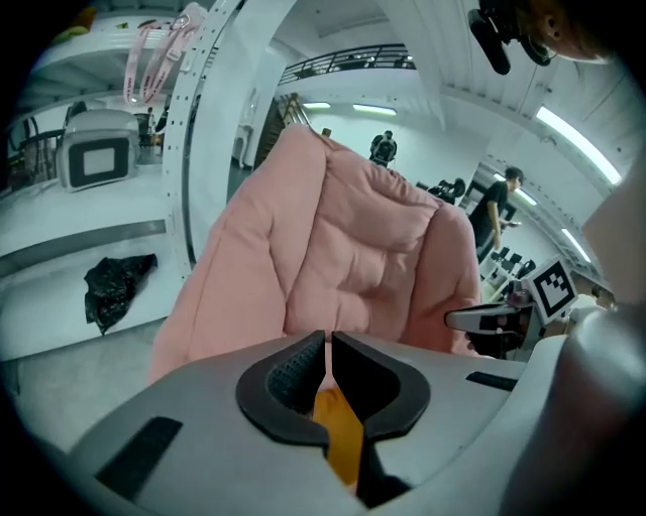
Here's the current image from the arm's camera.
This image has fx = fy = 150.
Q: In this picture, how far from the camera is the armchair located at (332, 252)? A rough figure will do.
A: It's about 37 cm away.
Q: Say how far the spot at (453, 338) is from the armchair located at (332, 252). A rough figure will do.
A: Around 40 cm, point to point.
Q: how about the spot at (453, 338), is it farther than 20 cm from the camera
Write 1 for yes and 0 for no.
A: 1
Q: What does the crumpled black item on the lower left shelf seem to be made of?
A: Thin plastic
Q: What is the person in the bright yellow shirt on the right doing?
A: The person standing on the right is wearing a dark shirt, not a bright yellow one, and seems to be looking down at something in their hands.
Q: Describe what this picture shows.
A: A wide-angle view from a gripper with black fingers faces a padded pink seat in a large white indoor space, with shelves on the left and people in the background.
